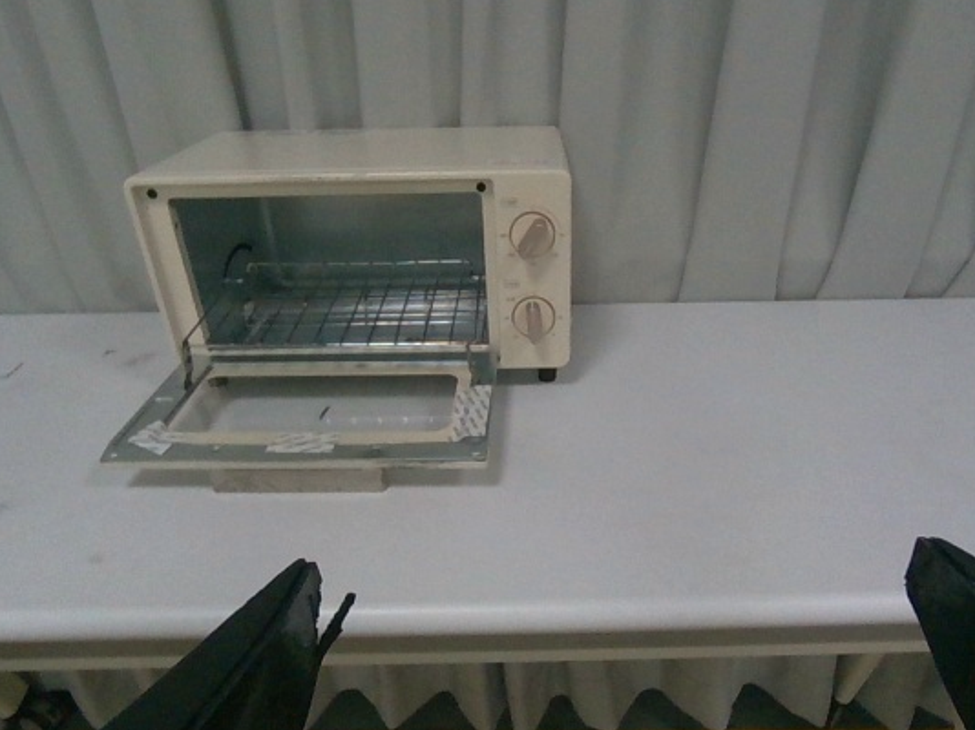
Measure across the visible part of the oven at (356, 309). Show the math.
Physical span ~ 34.8 cm
Opposite edges: (161, 309), (568, 309)
Apparent span = 568 - 161 = 407 px
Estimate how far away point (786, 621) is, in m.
0.443
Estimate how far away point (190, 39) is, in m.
0.661
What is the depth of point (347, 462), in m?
0.515
